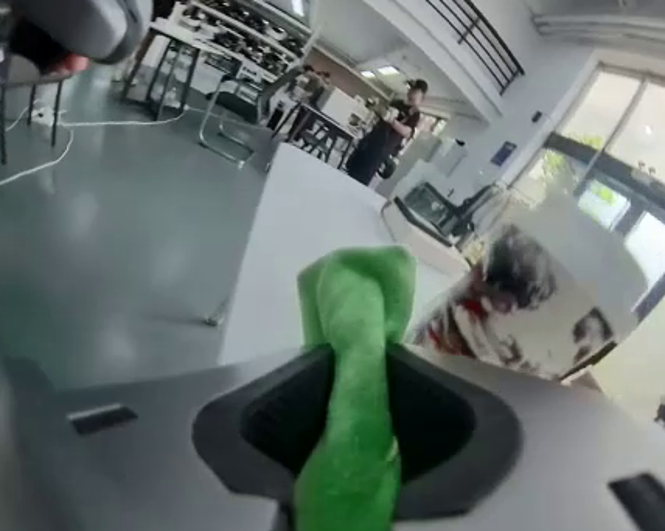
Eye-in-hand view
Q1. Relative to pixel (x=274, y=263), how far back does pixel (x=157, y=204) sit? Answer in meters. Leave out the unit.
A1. 0.92

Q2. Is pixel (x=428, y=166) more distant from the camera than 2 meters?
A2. yes

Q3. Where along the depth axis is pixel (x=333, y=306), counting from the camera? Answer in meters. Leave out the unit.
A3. 0.12

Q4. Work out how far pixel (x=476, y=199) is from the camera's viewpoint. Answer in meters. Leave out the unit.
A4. 2.90

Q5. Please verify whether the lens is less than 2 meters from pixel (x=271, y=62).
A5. no

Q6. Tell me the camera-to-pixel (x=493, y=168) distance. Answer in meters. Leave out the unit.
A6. 3.02

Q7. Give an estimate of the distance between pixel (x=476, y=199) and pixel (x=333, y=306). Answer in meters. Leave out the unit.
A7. 3.58

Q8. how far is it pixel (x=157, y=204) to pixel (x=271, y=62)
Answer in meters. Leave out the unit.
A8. 3.08

